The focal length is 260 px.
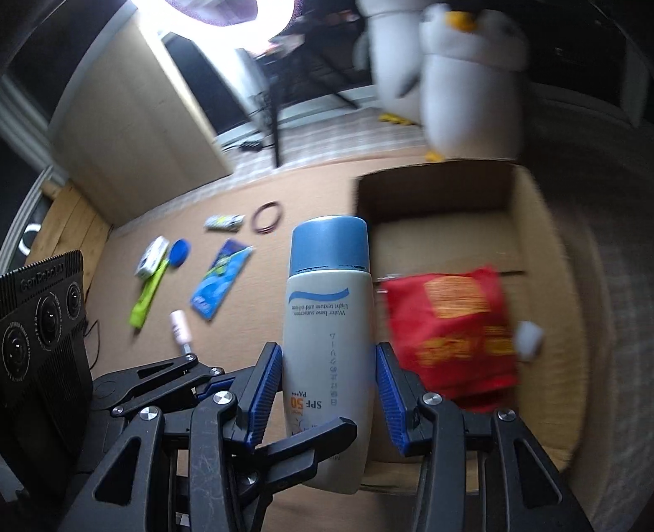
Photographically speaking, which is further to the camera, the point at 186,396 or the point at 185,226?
the point at 185,226

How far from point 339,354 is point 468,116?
243 millimetres

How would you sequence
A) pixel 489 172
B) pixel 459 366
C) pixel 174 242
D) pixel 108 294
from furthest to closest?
pixel 108 294 → pixel 174 242 → pixel 489 172 → pixel 459 366

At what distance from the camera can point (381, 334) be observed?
0.732ft

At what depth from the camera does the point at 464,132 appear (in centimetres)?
20.9

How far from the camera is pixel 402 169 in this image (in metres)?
0.225

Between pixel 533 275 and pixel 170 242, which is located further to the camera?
pixel 170 242

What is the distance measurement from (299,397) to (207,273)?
29.2cm

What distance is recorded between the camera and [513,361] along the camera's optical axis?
150 mm

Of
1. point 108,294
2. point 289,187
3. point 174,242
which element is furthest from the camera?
point 108,294

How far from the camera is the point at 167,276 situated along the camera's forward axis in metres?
0.395

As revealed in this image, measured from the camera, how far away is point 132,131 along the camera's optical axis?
0.377 metres

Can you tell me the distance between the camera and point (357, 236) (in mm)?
125

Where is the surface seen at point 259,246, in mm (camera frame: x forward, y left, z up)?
(335, 89, 26)

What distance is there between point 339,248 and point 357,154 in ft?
0.948

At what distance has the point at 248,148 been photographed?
18.94 inches

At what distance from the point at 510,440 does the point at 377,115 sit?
47.1cm

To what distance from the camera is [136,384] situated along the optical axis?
100 mm

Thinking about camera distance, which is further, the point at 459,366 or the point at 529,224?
the point at 529,224

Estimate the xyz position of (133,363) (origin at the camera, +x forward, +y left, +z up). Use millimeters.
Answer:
(337, 344, -165)

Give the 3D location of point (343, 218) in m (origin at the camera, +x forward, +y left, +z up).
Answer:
(0.125, -0.008, 0.023)

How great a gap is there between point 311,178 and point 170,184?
1.216 ft

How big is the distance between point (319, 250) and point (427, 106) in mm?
234
